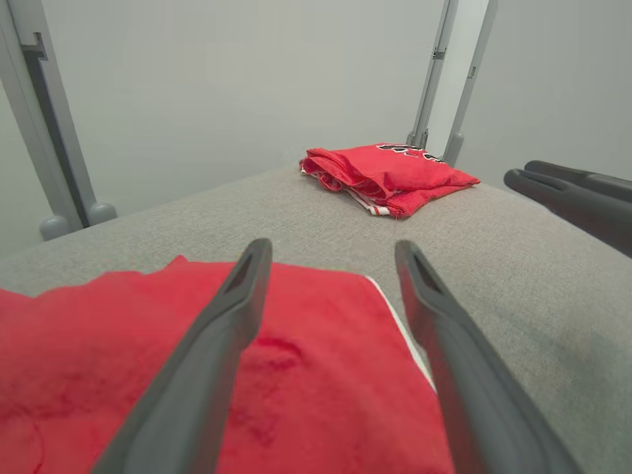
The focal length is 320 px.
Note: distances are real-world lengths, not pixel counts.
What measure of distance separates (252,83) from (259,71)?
0.091 ft

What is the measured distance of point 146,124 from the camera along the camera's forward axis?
0.550 metres

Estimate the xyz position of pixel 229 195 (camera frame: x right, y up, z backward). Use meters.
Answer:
(-0.091, 0.045, -0.350)

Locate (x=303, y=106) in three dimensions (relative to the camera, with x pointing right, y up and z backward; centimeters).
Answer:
(-2.6, 30.8, -75.3)

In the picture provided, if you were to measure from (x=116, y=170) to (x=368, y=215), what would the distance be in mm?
455

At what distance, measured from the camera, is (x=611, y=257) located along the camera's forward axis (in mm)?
325

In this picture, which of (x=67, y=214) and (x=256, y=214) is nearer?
(x=256, y=214)

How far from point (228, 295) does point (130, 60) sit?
0.555 meters

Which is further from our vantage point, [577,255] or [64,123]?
[64,123]

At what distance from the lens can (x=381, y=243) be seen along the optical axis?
29.5 centimetres

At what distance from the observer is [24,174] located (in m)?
0.474

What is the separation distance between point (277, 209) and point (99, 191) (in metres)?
0.393

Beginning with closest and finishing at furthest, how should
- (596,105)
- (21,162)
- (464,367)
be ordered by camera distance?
(464,367) → (21,162) → (596,105)

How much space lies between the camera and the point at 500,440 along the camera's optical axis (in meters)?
0.049

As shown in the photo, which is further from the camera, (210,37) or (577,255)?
(210,37)

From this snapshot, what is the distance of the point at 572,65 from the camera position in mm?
595

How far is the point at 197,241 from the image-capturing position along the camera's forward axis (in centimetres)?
27.3

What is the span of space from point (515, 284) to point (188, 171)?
0.589 m

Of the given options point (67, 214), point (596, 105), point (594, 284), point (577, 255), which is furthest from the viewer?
point (596, 105)

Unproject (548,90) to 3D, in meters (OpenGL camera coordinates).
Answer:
(0.507, 0.320, -0.641)

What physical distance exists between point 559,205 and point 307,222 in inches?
8.27

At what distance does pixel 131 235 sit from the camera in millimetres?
278

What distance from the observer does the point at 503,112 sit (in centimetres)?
73.1
